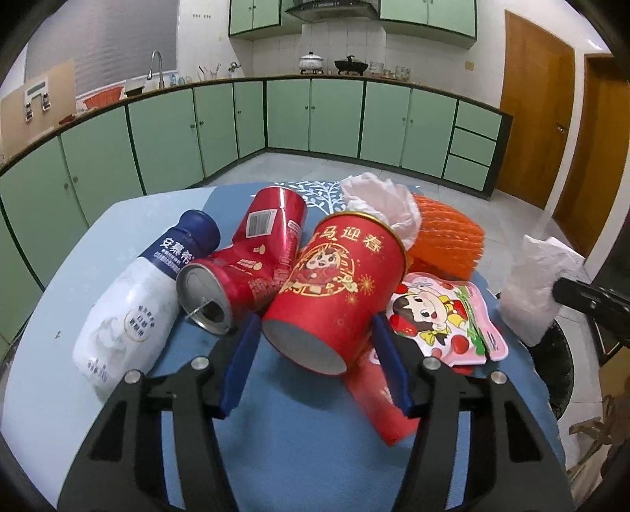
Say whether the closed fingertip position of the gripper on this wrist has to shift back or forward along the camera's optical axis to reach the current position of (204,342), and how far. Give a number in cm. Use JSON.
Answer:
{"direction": "forward", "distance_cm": 2.3}

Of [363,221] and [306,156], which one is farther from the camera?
[306,156]

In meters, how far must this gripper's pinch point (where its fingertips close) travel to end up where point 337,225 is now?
0.055

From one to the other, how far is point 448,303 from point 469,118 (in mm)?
1899

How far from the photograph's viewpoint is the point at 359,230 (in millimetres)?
132

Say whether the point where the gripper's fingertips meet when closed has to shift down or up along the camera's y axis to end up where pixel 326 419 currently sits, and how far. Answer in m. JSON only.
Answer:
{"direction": "down", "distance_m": 0.059}

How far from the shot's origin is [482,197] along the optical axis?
1.638 meters

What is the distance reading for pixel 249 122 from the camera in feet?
6.090

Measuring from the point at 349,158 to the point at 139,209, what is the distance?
1930 millimetres

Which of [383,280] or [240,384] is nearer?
[240,384]

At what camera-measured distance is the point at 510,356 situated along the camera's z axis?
140 millimetres

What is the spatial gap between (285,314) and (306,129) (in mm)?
2190

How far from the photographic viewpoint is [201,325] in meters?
0.160

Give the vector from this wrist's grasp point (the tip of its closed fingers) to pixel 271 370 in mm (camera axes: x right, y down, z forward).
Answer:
(-29, 37, 11)

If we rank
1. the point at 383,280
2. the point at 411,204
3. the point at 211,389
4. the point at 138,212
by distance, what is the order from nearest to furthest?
1. the point at 211,389
2. the point at 383,280
3. the point at 411,204
4. the point at 138,212

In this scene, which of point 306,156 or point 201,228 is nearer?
point 201,228

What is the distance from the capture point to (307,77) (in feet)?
5.382

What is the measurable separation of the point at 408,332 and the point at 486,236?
146.9 cm

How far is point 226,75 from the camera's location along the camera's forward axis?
1839mm

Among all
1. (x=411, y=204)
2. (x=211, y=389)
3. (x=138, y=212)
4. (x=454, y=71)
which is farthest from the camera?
(x=454, y=71)

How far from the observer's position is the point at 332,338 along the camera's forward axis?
0.103 m

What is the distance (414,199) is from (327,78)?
6.576 ft

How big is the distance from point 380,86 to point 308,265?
1.958 meters

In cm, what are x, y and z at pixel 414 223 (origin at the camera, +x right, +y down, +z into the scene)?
(7.4, -2.6, 17.3)

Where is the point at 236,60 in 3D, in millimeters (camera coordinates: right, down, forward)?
(-881, -2156, 1867)

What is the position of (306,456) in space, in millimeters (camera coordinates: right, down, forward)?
(-5, 108, 99)

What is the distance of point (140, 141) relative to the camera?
1006 millimetres
